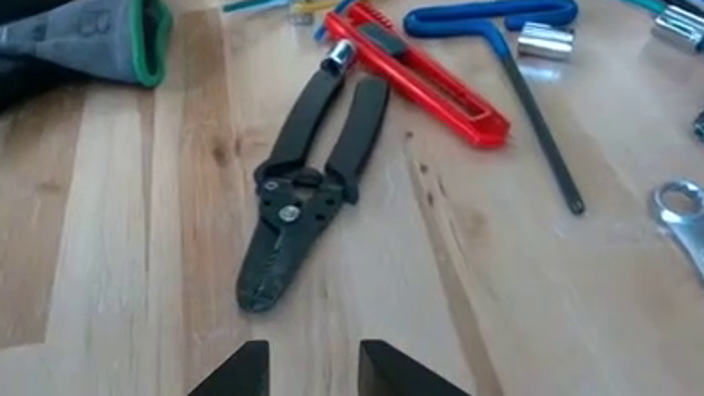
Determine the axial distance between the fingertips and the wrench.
About 0.143 m
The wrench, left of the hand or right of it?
Right
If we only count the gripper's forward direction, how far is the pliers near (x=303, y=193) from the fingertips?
About 0.172 m
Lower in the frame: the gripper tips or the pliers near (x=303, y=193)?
The gripper tips
